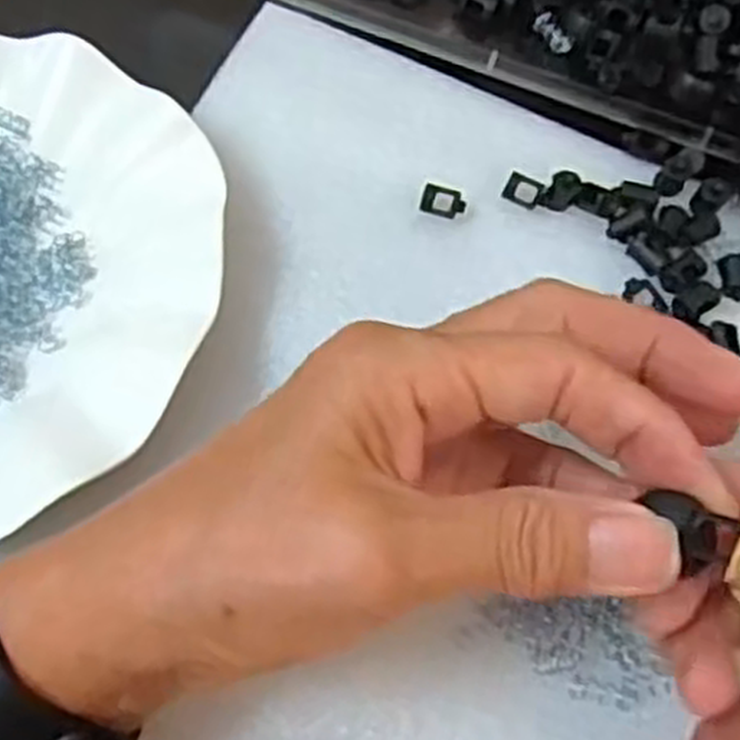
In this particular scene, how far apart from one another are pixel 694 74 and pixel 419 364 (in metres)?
0.20

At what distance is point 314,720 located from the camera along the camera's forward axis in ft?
0.90

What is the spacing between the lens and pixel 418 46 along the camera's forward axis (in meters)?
0.36

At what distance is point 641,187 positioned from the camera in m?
0.35

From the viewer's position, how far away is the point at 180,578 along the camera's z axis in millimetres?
203

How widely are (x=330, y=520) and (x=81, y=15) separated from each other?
295 millimetres

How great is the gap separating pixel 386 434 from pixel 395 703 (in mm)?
102

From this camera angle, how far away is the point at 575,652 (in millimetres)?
287

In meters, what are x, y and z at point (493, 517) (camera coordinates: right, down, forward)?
(0.024, 0.029, 0.208)

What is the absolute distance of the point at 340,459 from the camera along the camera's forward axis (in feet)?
0.68

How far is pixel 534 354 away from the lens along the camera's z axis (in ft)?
0.72

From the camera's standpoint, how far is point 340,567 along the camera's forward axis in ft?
0.65

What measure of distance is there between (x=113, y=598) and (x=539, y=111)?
23.8 cm

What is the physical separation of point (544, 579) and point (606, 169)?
187 millimetres

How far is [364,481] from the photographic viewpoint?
20.7 centimetres

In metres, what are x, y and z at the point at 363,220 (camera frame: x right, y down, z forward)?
(-0.003, -0.051, 0.335)

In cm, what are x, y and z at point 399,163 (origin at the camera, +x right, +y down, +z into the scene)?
(0.9, -7.3, 34.5)

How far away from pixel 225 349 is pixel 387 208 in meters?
0.08
